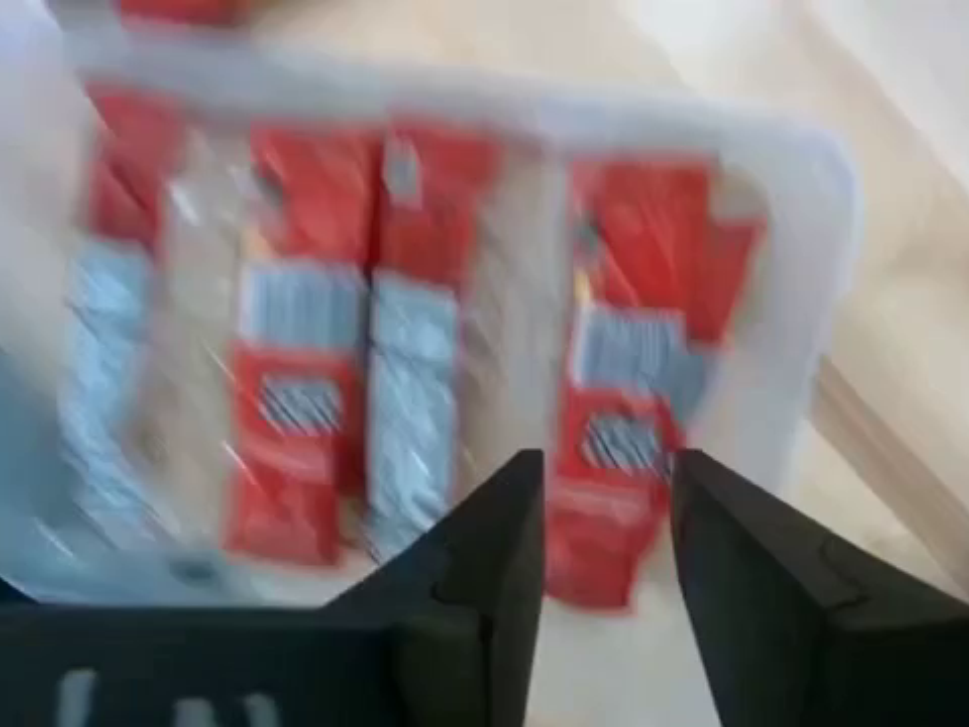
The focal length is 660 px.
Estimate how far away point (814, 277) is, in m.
0.232
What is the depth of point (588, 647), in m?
0.274
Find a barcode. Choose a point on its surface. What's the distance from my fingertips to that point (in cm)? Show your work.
Where the fingertips would meet: pixel (608, 478), depth ≈ 10.9 cm
Barcode: pixel (301, 295), depth ≈ 21.4 cm
Ahead = object depth − fingertip depth = 21.4 − 10.9 = 10.5 cm
Right of the fingertips ≈ -9.0 cm
Down from the fingertips ≈ -4.2 cm
Distance = √(ahead² + right² + down²) = √(10.5² + (-9.0)² + (-4.2)²) = 14.5 cm
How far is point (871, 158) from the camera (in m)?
0.221
